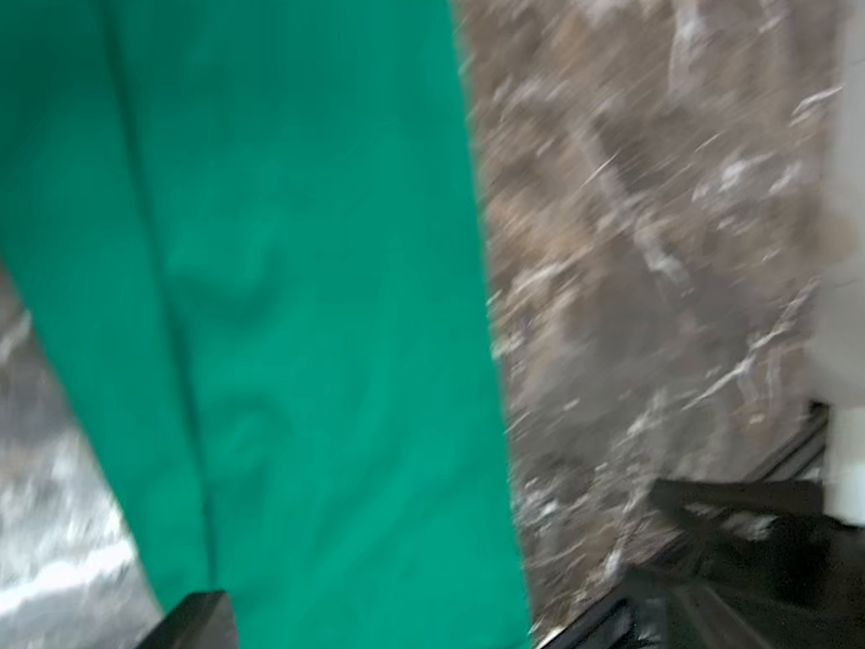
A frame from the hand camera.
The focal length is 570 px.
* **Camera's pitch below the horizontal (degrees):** 51°
